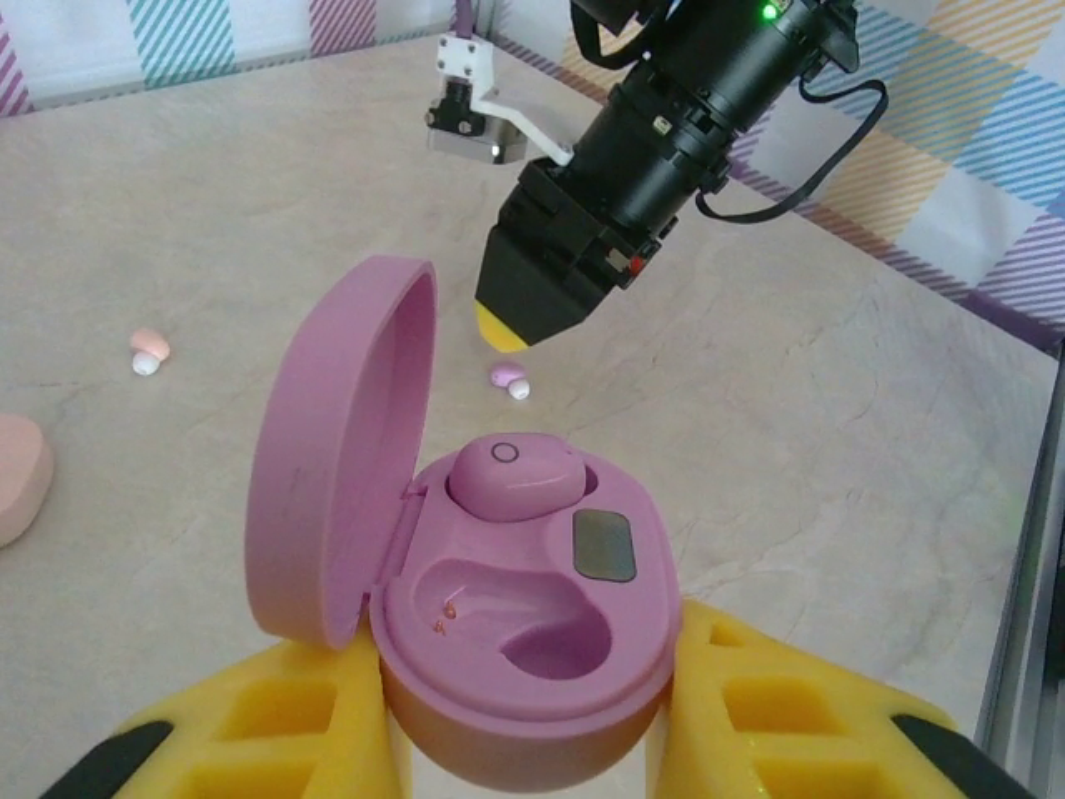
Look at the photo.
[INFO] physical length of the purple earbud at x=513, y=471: 2.1cm
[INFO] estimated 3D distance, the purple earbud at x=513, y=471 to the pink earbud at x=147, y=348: 31.6cm
